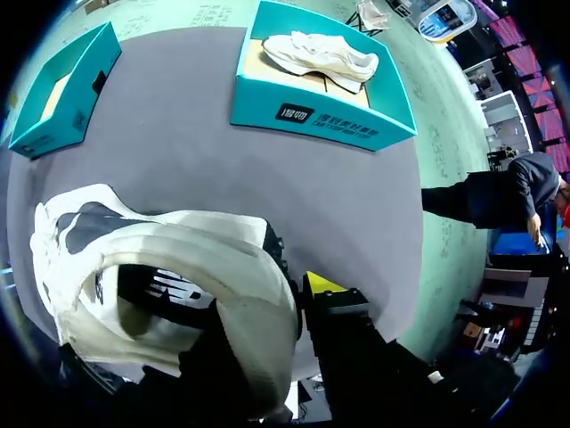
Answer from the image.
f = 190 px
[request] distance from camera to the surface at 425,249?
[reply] 165 centimetres.
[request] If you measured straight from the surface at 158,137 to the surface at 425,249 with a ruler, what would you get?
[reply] 232 centimetres.
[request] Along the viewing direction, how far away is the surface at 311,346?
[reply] 36 centimetres.
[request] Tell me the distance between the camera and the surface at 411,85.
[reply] 199 centimetres.
